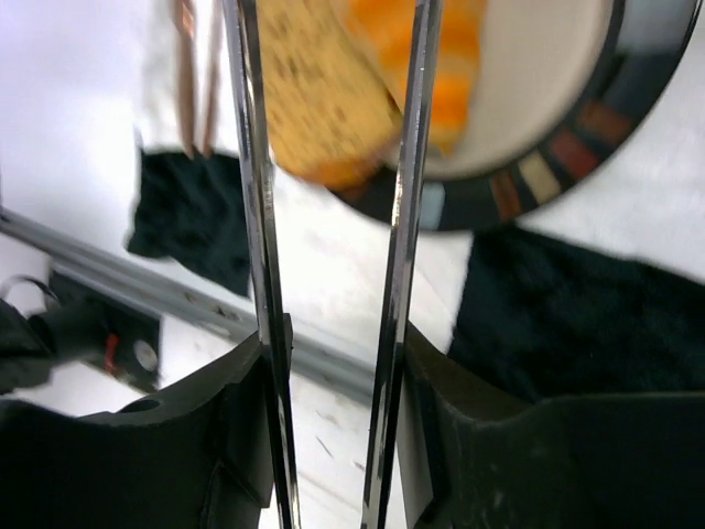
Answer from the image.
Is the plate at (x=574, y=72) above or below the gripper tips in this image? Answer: above
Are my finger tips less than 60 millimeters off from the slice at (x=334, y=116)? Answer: no
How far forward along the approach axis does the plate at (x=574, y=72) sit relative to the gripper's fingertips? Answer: approximately 125 millimeters
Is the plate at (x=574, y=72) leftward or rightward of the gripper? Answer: right
